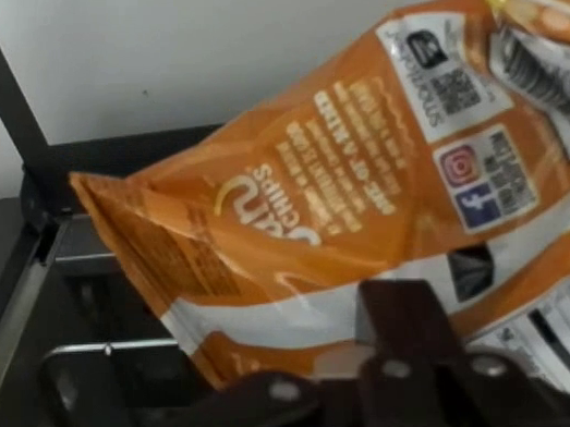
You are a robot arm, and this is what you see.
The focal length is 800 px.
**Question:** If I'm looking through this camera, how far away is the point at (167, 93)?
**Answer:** 261 mm

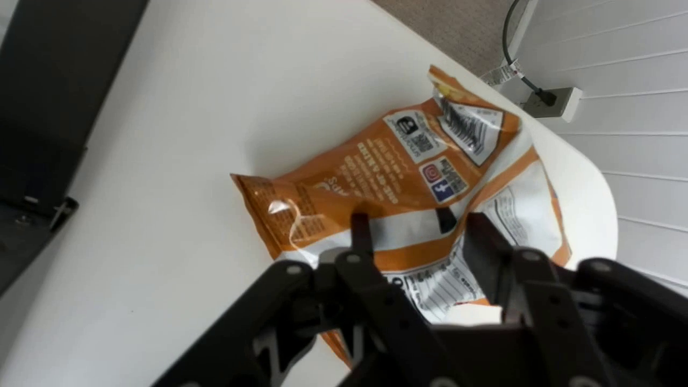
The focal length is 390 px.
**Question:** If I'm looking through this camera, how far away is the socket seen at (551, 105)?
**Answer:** 937 mm

